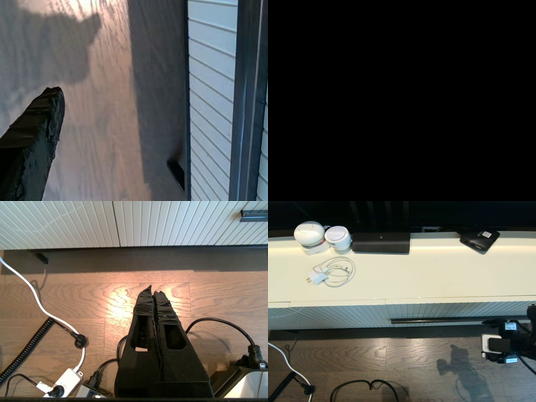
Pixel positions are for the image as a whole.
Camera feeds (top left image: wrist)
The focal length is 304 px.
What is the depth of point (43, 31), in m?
0.421
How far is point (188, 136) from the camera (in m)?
0.432
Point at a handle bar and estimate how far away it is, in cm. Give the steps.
Location: (249, 87)
Edges: (233, 110), (264, 111)
Size in pixels = √((264 - 233)² + (111 - 110)²) = 31 px
Actual size ≈ 2.4 cm
Depth = focal length · actual size / size in pixels = 304 · 2.4 / 31 = 23.5 cm
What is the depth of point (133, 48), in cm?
46.5
